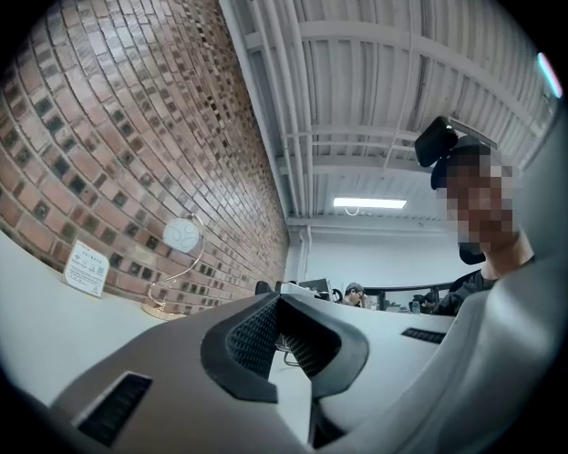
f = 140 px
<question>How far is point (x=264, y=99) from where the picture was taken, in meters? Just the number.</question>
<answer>1.271</answer>
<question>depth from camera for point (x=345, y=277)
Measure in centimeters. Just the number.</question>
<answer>264.6</answer>
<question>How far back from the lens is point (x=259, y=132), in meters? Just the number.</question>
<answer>1.210</answer>
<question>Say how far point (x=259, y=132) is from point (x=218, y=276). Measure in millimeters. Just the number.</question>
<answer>1362</answer>
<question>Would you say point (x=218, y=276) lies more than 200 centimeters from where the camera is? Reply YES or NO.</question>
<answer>NO</answer>
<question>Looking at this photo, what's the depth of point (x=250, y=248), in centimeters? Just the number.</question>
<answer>128.4</answer>
